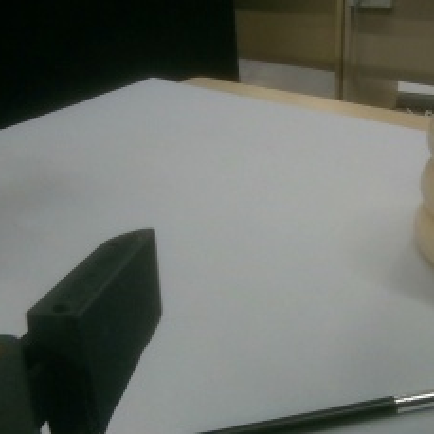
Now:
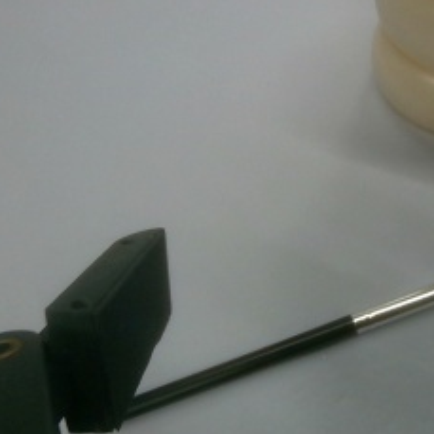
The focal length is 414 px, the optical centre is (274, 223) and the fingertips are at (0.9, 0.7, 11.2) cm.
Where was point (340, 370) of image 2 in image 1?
out of view
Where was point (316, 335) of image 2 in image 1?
[359, 408]
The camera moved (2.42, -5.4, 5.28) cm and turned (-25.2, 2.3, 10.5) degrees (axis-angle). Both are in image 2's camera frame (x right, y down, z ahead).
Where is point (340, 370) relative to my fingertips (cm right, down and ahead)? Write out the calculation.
Match in image 1: out of view, so can't triangulate
Depth ~ 15.4 cm
Right of the camera = (x - centre x) * depth / focal length = (340 - 274) * 15.4 / 414 = 2.5 cm
Down from the camera = (y - centre y) * depth / focal length = (370 - 223) * 15.4 / 414 = 5.5 cm
From the fingertips = (right, down, depth) - fingertips = (2.5, 5.5, 15.4) - (0.9, 0.7, 11.2) = (1.6, 4.8, 4.2) cm
Would the fingertips close on that exact spot? no
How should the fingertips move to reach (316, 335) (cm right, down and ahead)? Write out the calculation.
Match in image 1: (359, 408)
Lens distortion: small
Without the rotation = (359, 408) rotated by (25.2, -2.3, -10.5) degrees = (349, 200)
Shift in y = 200 - 335 = -135 px
Pixels from centre = 200 - 223 = -23 px
Depth = (focal length * move down - pixels from centre * move ahead) / shift = (414 * (-5.4) - (-23) * 5.28) / (-135) = (-2235.6 - (-121.44)) / (-135) = -2114.16 / (-135) = 15.7 cm
Right of the camera = (x - centre x) * depth / focal length = (316 - 274) * 15.7 / 414 = 1.6 cm
Down from the camera = (y - centre y) * depth / focal length = (335 - 223) * 15.7 / 414 = 4.2 cm
From the fingertips = (right, down, depth) - fingertips = (1.6, 4.2, 15.7) - (0.9, 0.7, 11.2) = (0.7, 3.5, 4.5) cm
Would the fingertips close on that exact spot? no
